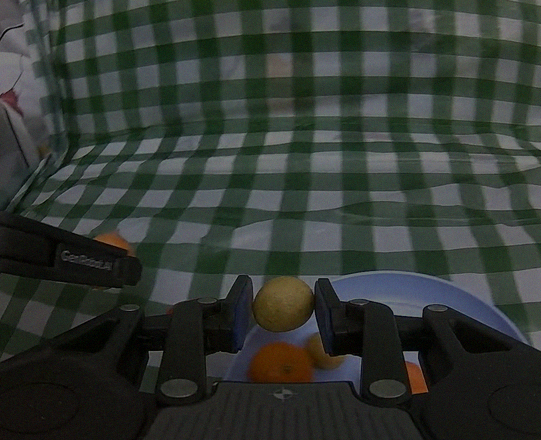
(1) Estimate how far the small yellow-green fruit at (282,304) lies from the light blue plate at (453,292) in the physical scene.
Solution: 144mm
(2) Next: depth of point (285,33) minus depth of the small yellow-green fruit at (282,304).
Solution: 251mm
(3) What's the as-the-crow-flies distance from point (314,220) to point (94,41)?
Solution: 387mm
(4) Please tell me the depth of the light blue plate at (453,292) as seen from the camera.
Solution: 211mm
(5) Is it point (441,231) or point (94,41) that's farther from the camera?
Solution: point (94,41)
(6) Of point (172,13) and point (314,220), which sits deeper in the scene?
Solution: point (172,13)
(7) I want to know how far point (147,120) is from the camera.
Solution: 455mm
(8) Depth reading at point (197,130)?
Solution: 450mm
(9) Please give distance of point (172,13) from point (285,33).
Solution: 145mm
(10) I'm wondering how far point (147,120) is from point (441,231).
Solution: 392mm
